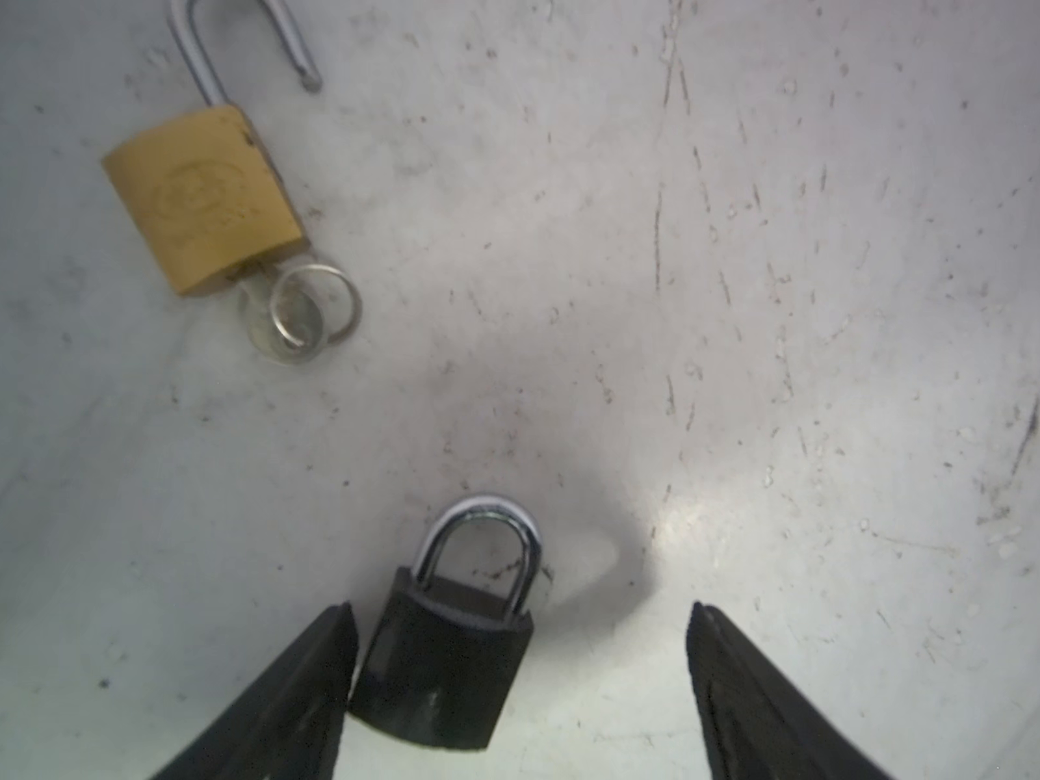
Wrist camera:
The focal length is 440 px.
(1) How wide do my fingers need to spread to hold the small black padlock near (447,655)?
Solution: 0.032 m
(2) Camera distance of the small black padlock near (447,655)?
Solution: 0.090 m
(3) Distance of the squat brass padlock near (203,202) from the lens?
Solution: 0.077 m
